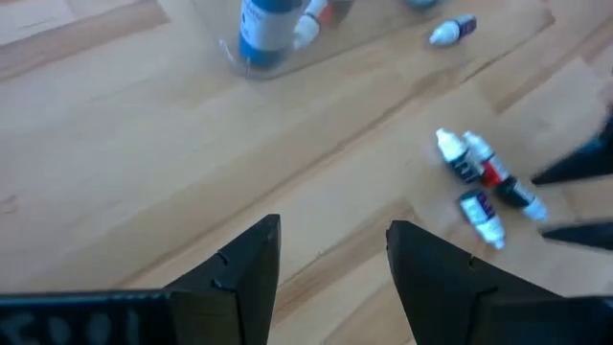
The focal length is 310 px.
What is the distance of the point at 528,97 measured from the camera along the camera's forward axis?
0.338 metres

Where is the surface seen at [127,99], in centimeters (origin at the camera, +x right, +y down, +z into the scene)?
(-13.2, -5.6, 22.4)

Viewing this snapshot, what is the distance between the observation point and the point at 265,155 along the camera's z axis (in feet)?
0.818

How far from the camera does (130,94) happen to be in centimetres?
22.6

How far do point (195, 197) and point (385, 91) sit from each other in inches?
8.04

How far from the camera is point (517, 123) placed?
319 millimetres

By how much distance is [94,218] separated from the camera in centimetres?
19.9

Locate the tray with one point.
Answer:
[220, 28]

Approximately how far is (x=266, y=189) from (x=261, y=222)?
14.9cm

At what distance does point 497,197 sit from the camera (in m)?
0.274

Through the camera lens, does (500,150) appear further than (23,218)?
Yes

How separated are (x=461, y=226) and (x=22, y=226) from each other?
0.339m

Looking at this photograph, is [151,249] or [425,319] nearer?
[425,319]

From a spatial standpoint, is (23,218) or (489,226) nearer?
(23,218)

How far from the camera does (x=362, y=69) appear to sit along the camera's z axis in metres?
0.305

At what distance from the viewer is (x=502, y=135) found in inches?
12.12

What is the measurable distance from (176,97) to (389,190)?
19.4cm

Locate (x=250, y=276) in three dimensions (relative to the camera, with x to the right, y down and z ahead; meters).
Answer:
(-0.012, 0.021, 0.066)
